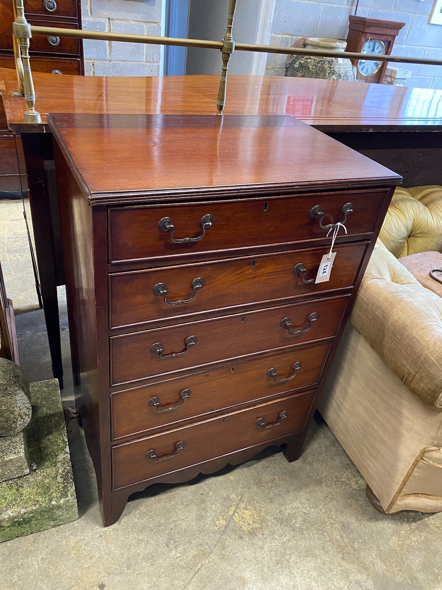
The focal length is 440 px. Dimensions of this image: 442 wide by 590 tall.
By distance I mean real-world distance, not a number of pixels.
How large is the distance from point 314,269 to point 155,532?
2.85 feet

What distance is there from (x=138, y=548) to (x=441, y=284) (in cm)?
127

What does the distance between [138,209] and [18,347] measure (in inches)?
49.5

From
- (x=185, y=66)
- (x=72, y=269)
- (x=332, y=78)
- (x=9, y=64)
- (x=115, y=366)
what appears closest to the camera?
(x=115, y=366)

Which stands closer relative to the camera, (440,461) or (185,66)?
(440,461)

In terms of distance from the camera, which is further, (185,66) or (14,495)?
(185,66)

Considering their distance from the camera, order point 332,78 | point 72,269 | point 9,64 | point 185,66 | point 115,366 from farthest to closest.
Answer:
point 185,66
point 332,78
point 9,64
point 72,269
point 115,366

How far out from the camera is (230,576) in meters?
1.17

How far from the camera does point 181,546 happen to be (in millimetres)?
1220

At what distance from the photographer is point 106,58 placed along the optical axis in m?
2.59

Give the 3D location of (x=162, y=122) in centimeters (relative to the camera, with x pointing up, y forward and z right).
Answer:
(43, 108, -14)

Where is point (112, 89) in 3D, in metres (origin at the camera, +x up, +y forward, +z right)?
(0.67, 1.44, -0.36)

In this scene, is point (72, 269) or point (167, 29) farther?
point (167, 29)

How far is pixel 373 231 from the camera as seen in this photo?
40.9 inches

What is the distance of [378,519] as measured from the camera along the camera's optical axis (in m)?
1.35

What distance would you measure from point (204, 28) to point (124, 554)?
3.76 m

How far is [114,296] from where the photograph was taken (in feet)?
2.69

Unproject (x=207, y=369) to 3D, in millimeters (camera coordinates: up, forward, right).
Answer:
(-181, 1057, -33)

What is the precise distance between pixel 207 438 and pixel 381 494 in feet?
1.89

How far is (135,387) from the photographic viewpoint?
983 millimetres

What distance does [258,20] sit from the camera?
3.21m

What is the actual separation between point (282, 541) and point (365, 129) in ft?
4.15

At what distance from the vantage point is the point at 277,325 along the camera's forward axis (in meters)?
1.07
